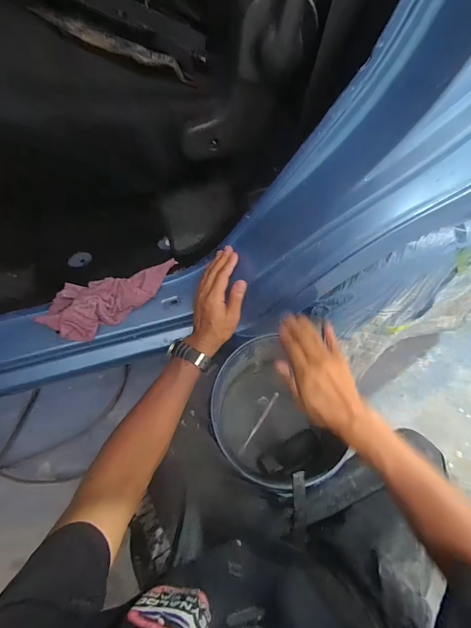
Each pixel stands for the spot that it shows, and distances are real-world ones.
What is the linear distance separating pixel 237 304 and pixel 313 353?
0.479ft

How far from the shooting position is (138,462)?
40.0cm

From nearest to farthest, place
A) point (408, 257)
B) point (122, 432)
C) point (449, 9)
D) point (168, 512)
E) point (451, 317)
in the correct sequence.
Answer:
point (449, 9) < point (122, 432) < point (168, 512) < point (408, 257) < point (451, 317)

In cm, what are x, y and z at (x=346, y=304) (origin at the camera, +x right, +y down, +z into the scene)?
(23.0, -2.0, 60.1)

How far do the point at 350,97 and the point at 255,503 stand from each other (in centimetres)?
60.6

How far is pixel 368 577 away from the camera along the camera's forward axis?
1.510 ft

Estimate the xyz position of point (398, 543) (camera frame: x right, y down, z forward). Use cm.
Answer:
(25.7, 35.9, 46.9)

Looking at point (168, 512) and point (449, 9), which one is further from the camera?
point (168, 512)

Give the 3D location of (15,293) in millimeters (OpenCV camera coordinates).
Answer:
(-493, -48, 701)

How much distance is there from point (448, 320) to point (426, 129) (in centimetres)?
76.5

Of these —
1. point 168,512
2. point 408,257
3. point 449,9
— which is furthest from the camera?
point 408,257

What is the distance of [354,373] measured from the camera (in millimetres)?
835

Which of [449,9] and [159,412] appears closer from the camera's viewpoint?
[449,9]

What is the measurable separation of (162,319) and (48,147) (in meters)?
0.410

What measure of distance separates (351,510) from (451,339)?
0.779m

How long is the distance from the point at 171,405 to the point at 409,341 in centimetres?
87.7

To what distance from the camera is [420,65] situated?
0.997 feet

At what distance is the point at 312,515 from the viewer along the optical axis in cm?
50.2

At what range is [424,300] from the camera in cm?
61.8

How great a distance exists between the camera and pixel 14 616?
0.783 ft

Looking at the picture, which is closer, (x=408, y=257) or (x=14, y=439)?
(x=408, y=257)

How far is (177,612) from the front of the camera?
0.271m

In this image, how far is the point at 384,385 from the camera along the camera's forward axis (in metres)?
0.958
